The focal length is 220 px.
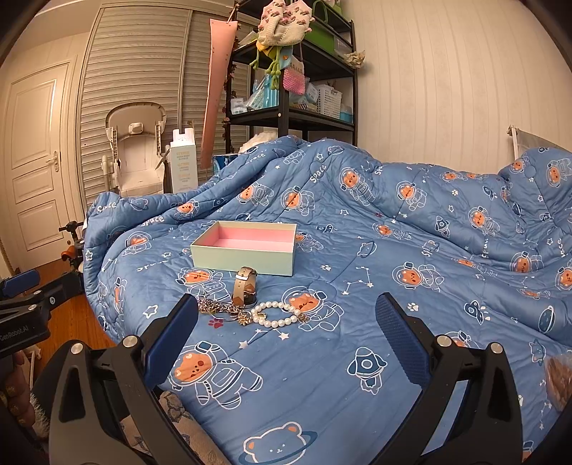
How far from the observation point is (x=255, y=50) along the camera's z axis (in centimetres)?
92.8

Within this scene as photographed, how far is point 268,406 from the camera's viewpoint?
16.4cm

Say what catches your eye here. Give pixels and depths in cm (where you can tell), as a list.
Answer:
- open mint-green box [247,256]: 39.2 cm
- pearl bracelet [275,315]
- gold chain [218,308]
- beige-strapped watch [245,283]: 30.5 cm
- blue bed quilt [393,258]: 44.0 cm

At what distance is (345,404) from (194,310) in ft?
0.594

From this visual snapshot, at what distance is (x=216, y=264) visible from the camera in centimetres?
40.5

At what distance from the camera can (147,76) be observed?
1.150 metres

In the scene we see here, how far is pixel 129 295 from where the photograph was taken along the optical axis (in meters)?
0.302

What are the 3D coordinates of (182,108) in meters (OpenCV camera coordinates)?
(-0.867, -1.029, 1.498)

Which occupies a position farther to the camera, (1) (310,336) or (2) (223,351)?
(1) (310,336)

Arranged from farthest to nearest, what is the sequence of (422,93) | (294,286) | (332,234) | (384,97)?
1. (384,97)
2. (422,93)
3. (332,234)
4. (294,286)

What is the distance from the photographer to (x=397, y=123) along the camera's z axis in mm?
1237

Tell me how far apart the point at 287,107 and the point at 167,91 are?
46.97 inches

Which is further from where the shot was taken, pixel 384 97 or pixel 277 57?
pixel 384 97

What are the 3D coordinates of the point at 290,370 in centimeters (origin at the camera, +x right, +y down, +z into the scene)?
(0.6, 15.6, 21.0)

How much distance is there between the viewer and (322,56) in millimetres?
1012

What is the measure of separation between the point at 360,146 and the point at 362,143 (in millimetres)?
29

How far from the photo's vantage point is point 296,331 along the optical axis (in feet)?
0.893

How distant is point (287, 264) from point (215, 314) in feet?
0.518
